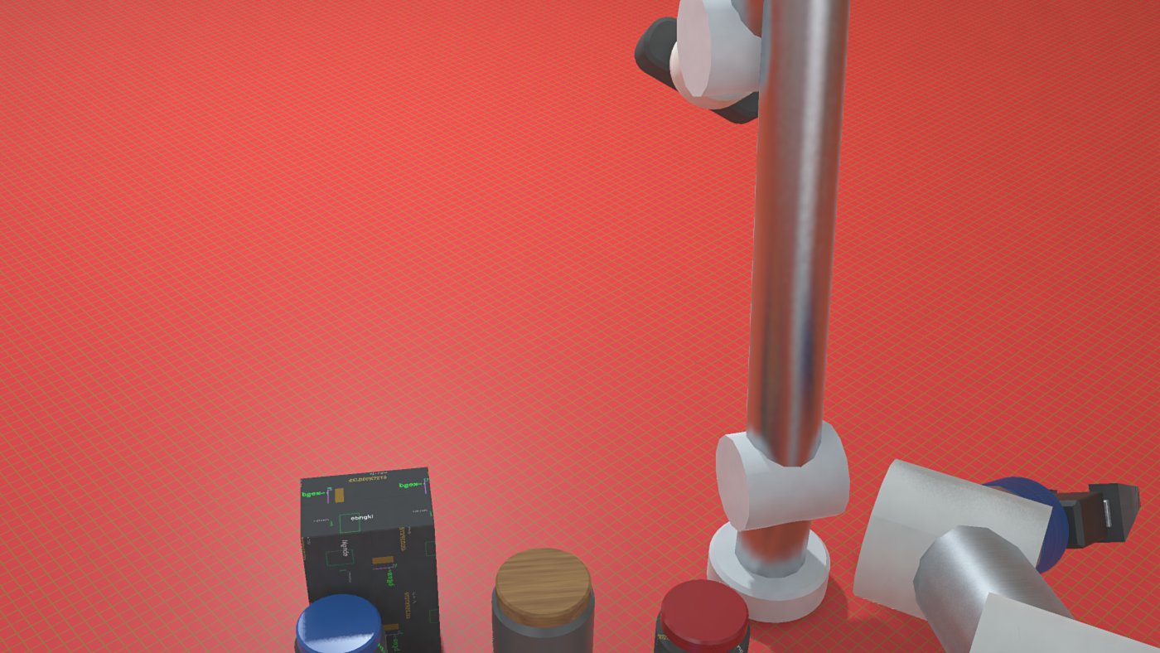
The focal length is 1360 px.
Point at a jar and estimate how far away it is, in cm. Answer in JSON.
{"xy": [543, 604], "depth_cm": 100.8}
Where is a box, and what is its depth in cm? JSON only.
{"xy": [375, 549], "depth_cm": 103.2}
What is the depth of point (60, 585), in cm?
118.5
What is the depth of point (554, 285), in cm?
158.9
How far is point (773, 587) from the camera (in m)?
1.16
